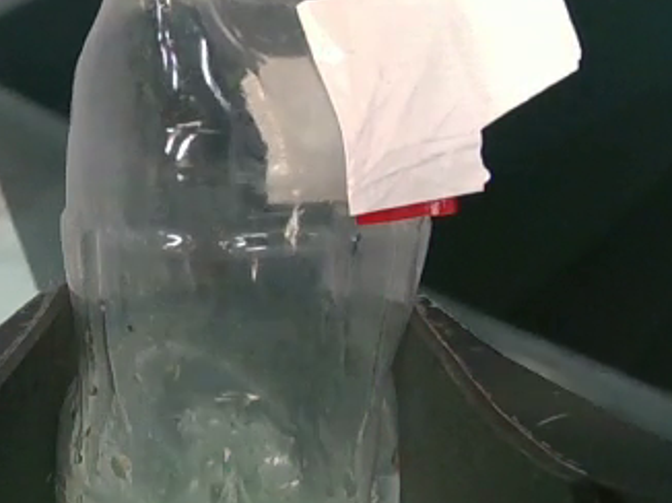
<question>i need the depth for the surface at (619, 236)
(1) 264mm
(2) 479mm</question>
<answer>(2) 479mm</answer>
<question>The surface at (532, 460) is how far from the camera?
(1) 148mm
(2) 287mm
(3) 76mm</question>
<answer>(3) 76mm</answer>
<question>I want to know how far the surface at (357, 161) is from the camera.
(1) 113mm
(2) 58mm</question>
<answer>(1) 113mm</answer>
